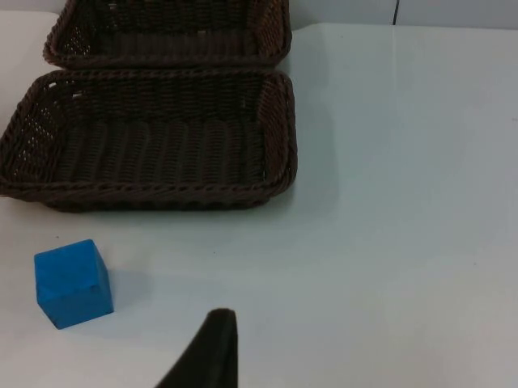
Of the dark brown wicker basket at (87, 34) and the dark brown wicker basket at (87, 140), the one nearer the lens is the dark brown wicker basket at (87, 140).
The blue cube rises 0.050 m from the tabletop.
